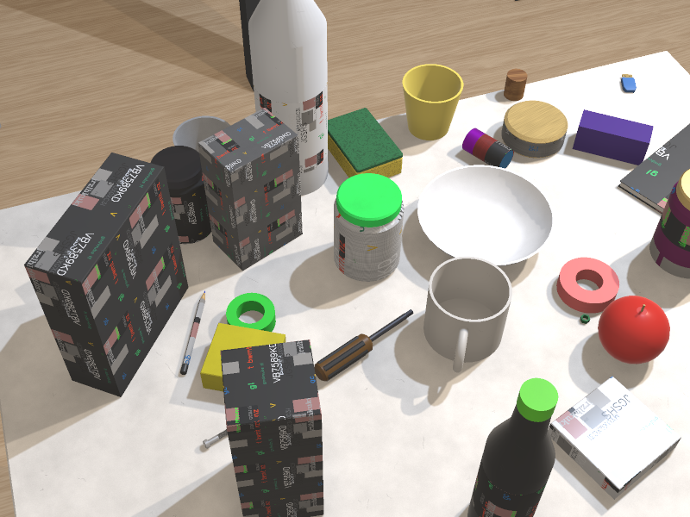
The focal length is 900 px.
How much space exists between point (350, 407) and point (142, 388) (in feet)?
0.74

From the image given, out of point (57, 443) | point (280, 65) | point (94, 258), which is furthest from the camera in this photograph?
point (280, 65)

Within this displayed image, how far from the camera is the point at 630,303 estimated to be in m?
0.97

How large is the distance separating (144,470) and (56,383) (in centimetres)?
15.0

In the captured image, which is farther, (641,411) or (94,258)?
(641,411)

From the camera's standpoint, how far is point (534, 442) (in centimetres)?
73.4

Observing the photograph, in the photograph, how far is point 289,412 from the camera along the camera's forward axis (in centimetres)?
73.6

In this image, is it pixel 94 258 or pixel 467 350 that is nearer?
pixel 94 258

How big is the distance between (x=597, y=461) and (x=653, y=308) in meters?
0.18

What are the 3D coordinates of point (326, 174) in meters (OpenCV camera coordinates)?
(-0.024, -0.110, 1.175)

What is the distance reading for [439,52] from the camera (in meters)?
2.79

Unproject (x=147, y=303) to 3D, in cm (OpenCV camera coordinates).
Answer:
(-21.2, 4.8, 96.4)

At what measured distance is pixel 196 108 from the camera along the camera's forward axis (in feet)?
8.58

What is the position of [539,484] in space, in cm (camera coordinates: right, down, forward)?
(16.6, 19.3, 76.9)

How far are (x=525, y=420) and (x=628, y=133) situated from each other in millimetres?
596

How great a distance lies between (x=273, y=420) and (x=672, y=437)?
434 millimetres

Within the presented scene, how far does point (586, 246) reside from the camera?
3.643ft

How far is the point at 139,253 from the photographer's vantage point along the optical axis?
35.92 inches

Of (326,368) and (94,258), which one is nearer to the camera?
(94,258)

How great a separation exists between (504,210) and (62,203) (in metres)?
0.56

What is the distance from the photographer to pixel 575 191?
3.842 feet

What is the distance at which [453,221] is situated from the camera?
113.0 centimetres

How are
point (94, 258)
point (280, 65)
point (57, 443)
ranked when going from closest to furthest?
point (94, 258), point (57, 443), point (280, 65)
